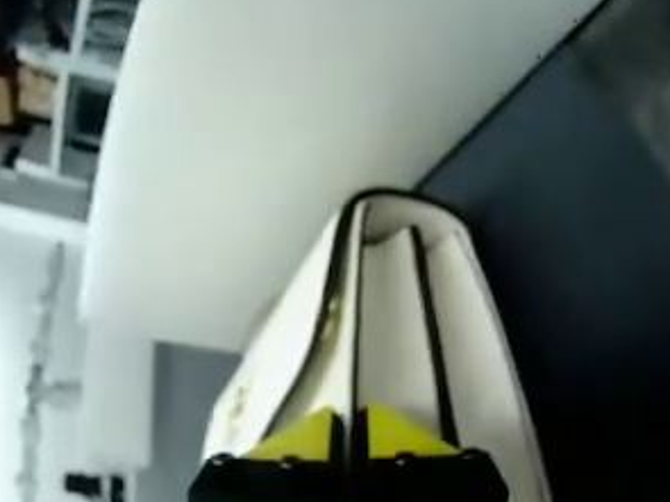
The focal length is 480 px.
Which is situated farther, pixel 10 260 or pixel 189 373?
pixel 10 260

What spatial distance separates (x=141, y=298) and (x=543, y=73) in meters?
0.28

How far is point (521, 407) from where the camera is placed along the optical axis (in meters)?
0.12

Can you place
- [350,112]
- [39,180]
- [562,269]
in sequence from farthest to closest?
[39,180] → [350,112] → [562,269]

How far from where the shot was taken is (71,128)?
11.554ft

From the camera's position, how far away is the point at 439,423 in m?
0.12

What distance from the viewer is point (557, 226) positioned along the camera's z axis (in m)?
0.15

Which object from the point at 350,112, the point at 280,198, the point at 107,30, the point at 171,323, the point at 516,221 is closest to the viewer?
the point at 516,221

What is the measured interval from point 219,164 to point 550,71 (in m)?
0.15

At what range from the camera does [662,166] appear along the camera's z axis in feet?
0.39

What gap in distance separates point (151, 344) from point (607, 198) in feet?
3.10

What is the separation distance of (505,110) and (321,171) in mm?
90

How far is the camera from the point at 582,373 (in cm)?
13.3

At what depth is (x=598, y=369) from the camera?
0.419 feet

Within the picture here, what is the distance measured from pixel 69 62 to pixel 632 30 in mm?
3139

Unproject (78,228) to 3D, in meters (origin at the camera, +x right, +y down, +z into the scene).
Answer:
(-2.031, -0.158, 3.446)

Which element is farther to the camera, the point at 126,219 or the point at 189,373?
the point at 189,373

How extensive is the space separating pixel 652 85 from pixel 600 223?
4.9cm

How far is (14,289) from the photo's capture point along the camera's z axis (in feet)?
9.99

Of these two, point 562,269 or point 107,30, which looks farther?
point 107,30

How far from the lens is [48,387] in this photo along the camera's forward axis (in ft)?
7.06

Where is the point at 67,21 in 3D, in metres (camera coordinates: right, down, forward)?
(-1.539, -1.280, 2.220)

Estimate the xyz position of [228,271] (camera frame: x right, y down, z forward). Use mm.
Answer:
(-66, 13, 296)
